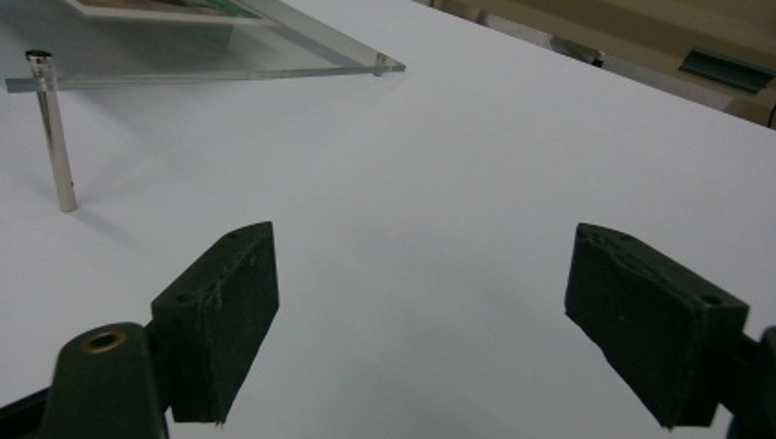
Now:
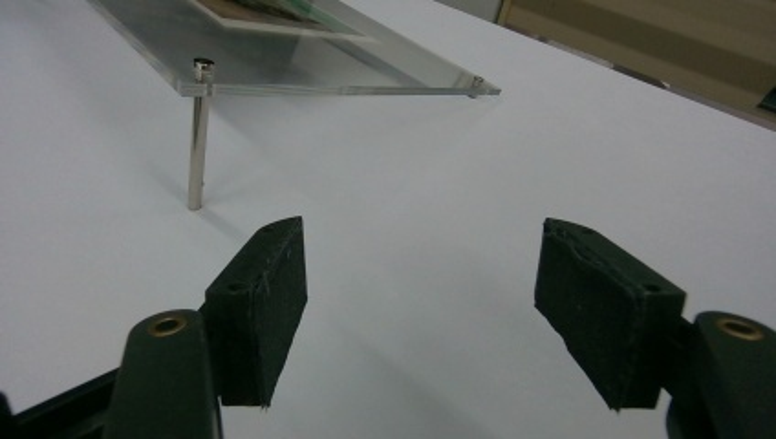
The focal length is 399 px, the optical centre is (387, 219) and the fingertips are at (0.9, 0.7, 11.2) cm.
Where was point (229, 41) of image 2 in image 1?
[92, 30]
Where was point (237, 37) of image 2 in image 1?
[100, 26]
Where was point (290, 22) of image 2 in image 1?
[173, 8]
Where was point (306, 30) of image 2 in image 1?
[189, 15]
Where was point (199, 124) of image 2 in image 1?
[51, 121]
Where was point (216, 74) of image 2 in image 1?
[58, 66]
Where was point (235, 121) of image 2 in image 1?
[112, 113]
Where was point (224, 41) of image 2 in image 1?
[85, 30]
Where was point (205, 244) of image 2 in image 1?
[87, 248]
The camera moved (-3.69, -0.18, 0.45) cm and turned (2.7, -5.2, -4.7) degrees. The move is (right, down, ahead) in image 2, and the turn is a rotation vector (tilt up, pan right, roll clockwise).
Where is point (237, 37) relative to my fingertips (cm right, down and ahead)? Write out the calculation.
Match in image 1: (100, 26)
Lens distortion: small
Corrected for the turn = (100, 26) rotated by (-2.7, 5.2, 4.7) degrees = (171, 39)
Parallax in x = 171 - 237 = -66 px
Pixels from centre = 171 - 387 = -216 px
Depth = (focal length * move right - pixels from centre * move ahead) / parallax = (399 * (-3.69) - (-216) * 0.45) / (-66) = (-1472.31 - (-97.2)) / (-66) = -1375.11 / (-66) = 20.8 cm
Right of the camera = (x - centre x) * depth / focal length = (237 - 387) * 20.8 / 399 = -7.8 cm
Down from the camera = (y - centre y) * depth / focal length = (37 - 219) * 20.8 / 399 = -9.5 cm
Offset = (right, down, depth) - fingertips = (-7.8, -9.5, 20.8) - (0.9, 0.7, 11.2) = (-8.7, -10.2, 9.6) cm
Between the fingers? no
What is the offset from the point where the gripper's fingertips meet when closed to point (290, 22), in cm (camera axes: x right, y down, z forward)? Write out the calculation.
Match in image 1: (173, 8)
Lens distortion: small
Corrected for the turn = (173, 8) rotated by (-2.7, 5.2, 4.7) degrees = (238, 25)
Parallax in x = 238 - 290 = -52 px
Pixels from centre = 238 - 387 = -149 px
Depth = (focal length * move right - pixels from centre * move ahead) / parallax = (399 * (-3.69) - (-149) * 0.45) / (-52) = (-1472.31 - (-67.05)) / (-52) = -1405.26 / (-52) = 27.0 cm
Right of the camera = (x - centre x) * depth / focal length = (290 - 387) * 27.0 / 399 = -6.6 cm
Down from the camera = (y - centre y) * depth / focal length = (22 - 219) * 27.0 / 399 = -13.3 cm
Offset = (right, down, depth) - fingertips = (-6.6, -13.3, 27.0) - (0.9, 0.7, 11.2) = (-7.5, -14.0, 15.8) cm
Between the fingers? no
